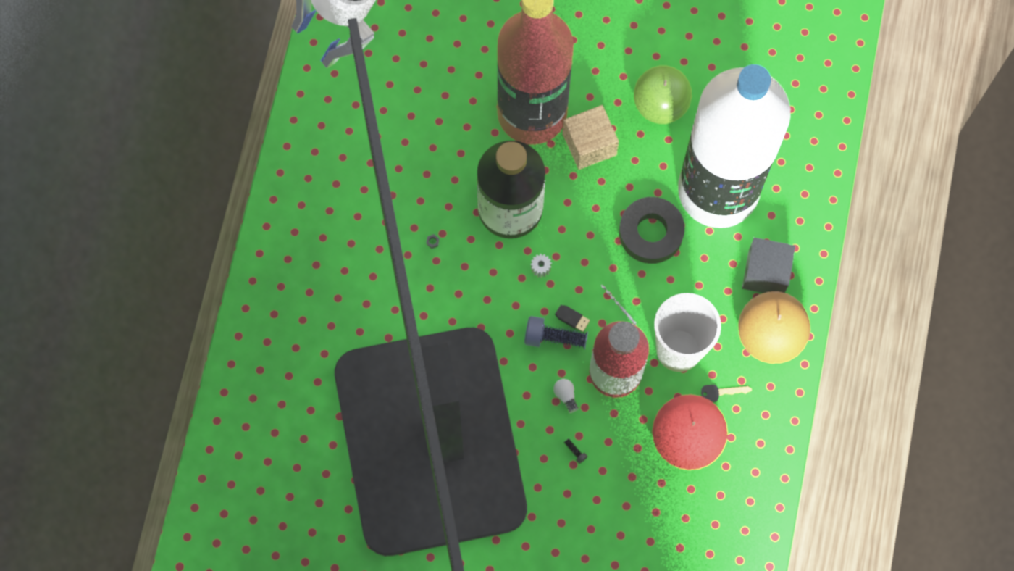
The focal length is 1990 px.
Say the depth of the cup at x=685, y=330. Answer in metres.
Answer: 2.09
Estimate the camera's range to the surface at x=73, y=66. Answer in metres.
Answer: 1.98
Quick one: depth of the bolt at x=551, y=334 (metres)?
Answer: 2.07
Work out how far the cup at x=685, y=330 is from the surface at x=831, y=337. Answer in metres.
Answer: 0.79
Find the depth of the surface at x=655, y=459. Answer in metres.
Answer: 2.06
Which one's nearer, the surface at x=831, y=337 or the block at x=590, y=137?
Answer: block at x=590, y=137
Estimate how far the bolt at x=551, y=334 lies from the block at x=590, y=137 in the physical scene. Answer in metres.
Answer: 0.21
